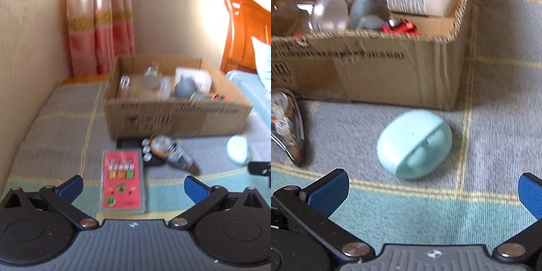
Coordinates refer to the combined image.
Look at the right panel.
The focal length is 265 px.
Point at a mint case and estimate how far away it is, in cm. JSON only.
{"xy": [414, 149], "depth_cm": 18.5}
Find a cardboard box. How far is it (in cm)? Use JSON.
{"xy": [344, 71], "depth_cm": 20.9}
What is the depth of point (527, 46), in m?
0.291
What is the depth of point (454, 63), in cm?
19.0
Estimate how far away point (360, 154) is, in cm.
20.9
